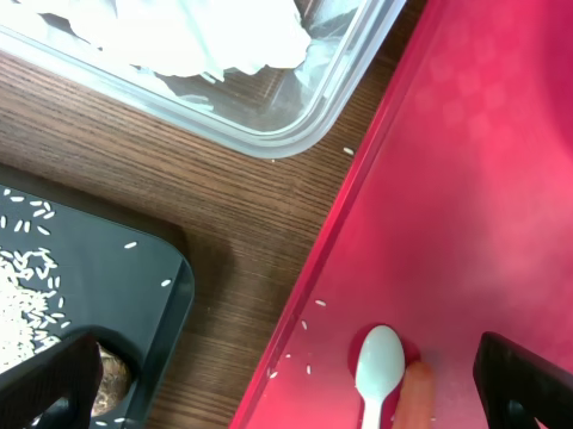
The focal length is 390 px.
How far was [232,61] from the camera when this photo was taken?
161 mm

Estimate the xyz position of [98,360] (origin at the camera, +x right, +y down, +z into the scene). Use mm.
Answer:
(-47, 37, 97)

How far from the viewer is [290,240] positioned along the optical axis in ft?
0.734

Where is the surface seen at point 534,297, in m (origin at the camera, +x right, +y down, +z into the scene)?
(0.164, 0.055, 0.252)

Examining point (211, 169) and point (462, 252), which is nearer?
point (211, 169)

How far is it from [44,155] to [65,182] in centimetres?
1.6

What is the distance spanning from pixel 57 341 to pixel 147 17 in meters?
0.182

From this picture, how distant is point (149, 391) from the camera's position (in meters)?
0.227

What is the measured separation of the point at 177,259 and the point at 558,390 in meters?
0.184

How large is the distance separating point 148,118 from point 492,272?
22.3 cm

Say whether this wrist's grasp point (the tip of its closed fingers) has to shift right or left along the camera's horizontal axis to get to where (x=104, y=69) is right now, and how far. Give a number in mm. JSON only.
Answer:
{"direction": "left", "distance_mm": 47}

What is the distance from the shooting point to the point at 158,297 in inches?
8.69

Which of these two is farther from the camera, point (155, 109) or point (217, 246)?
point (217, 246)

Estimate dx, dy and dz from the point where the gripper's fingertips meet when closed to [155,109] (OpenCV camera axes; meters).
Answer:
(-0.035, -0.062, 0.008)

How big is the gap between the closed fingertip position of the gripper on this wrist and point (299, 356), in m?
0.160

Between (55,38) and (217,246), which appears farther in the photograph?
(217,246)

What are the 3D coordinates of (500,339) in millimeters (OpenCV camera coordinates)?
(48, 28, 86)

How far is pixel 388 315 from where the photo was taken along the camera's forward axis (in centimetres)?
24.3

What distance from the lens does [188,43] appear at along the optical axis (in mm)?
152

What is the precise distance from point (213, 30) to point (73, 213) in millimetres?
120

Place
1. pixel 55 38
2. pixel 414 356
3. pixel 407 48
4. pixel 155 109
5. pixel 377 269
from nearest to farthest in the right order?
pixel 155 109 < pixel 55 38 < pixel 407 48 < pixel 377 269 < pixel 414 356

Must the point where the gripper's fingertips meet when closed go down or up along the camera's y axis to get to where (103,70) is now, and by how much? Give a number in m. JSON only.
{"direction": "up", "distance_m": 0.071}

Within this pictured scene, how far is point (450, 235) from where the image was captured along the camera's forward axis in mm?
232

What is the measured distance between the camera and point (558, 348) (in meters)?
0.267

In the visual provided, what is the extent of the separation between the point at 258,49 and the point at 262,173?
6.9 cm

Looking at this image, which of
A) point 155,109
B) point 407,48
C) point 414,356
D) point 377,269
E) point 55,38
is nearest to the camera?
point 155,109

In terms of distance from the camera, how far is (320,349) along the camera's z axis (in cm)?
24.5
